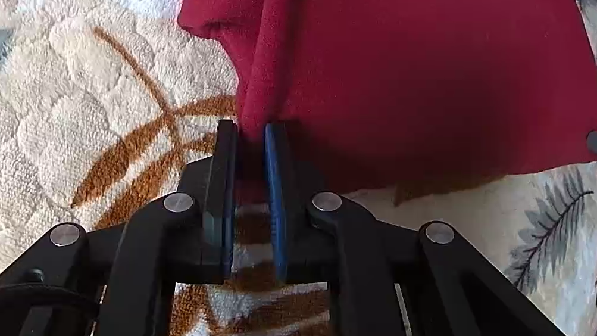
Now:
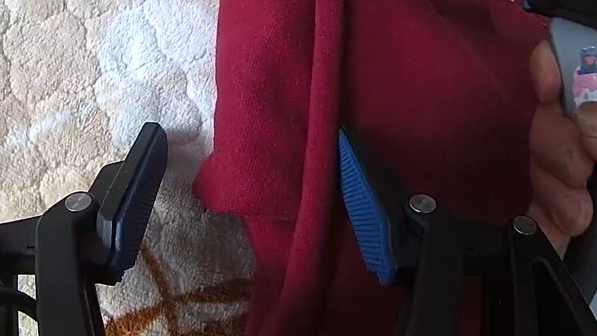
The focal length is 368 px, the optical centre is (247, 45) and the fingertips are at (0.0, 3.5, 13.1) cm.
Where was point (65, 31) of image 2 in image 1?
out of view
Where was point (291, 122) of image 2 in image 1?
out of view
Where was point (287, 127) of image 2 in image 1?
out of view
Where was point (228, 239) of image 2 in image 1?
[211, 62]
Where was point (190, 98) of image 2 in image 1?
out of view
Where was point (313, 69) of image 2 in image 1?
out of view
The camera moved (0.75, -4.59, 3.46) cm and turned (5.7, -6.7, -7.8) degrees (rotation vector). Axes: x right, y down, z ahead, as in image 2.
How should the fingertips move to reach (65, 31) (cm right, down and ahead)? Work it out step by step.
Match in image 1: out of view, so can't triangulate
Depth ~ 13.1 cm
Right of the camera ~ -7.1 cm
Down from the camera ~ -0.6 cm
Offset = (right, down, depth) - fingertips = (-7.1, -0.6, 13.1) - (0.0, 3.5, 13.1) = (-7.1, -4.1, 0.0) cm
Between the fingers? no
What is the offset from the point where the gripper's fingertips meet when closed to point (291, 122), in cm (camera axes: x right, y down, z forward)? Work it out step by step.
Match in image 1: out of view, so can't triangulate
Depth ~ 11.4 cm
Right of the camera = (x - centre x) * depth / focal length = (291 - 247) * 11.4 / 368 = 1.4 cm
Down from the camera = (y - centre y) * depth / focal length = (122 - 45) * 11.4 / 368 = 2.4 cm
Offset = (right, down, depth) - fingertips = (1.4, 2.4, 11.4) - (0.0, 3.5, 13.1) = (1.4, -1.1, -1.7) cm
Between the fingers? maybe
